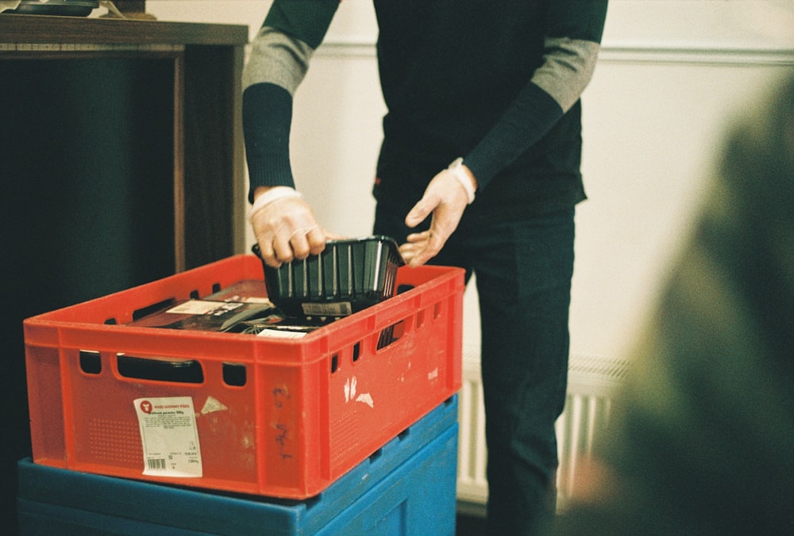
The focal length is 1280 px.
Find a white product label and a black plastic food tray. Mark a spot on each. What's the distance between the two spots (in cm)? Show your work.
White product label: pixel (169, 436), depth ≈ 173.3 cm
Black plastic food tray: pixel (336, 278), depth ≈ 191.5 cm
Offset across the image ≈ 30.4 cm
Depth offset = 191.5 - 173.3 = 18.2 cm
Distance = sqrt(offset across the image^2 + depth offset^2) = sqrt(30.4^2 + 18.2^2) = 35.4 cm
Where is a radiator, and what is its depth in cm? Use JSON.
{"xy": [568, 425], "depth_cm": 262.7}
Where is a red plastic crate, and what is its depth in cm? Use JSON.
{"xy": [249, 407], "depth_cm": 169.0}
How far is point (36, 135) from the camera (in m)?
2.08
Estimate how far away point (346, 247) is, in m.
1.92
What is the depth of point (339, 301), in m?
1.91
